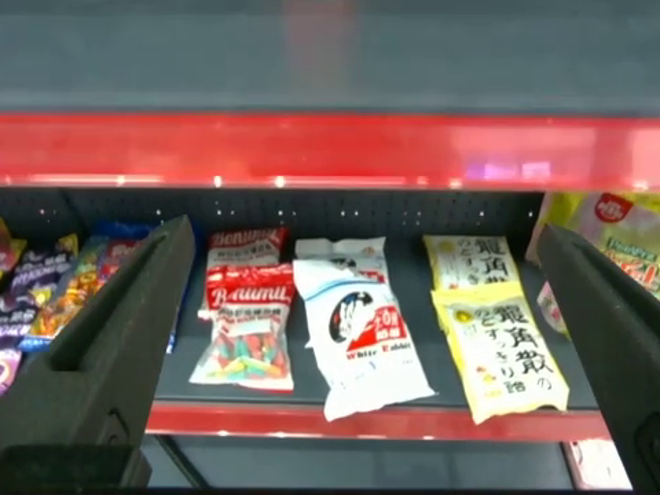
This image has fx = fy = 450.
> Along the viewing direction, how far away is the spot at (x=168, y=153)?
around 0.254m
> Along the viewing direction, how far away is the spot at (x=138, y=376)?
around 0.092m
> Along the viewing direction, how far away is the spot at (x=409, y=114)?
around 0.246m
